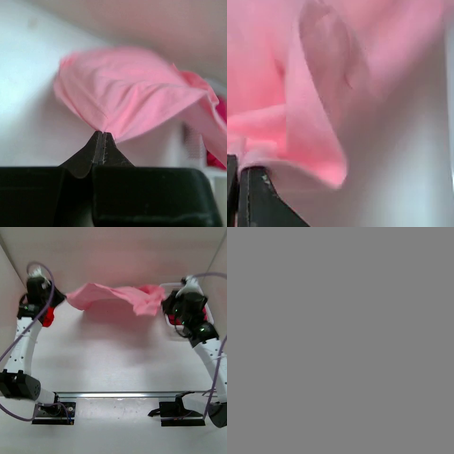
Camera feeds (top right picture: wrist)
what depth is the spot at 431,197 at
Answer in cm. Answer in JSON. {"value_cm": 49.0}
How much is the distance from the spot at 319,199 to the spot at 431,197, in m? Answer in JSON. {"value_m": 0.116}
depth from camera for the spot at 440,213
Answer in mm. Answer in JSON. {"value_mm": 481}
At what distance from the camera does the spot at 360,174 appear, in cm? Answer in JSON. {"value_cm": 50.5}
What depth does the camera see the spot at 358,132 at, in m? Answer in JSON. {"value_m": 0.527}
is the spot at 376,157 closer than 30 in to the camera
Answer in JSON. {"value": true}
